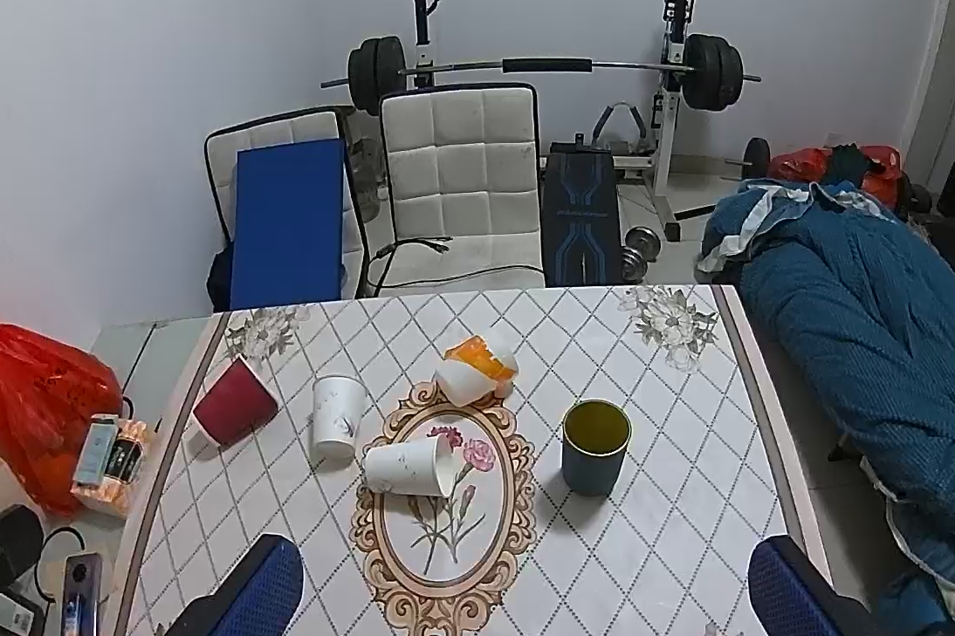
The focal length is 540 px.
[request] If a tool must reach the white paper cup @ (420, 468) from the side not facing the red cup @ (235, 404), is that right or left, from the camera's view?
[reply] Right
[request] Sliding the red cup @ (235, 404) straight sideways in the image until it meets the white paper cup @ (420, 468), which direction would it travel: right or left?
[reply] Right
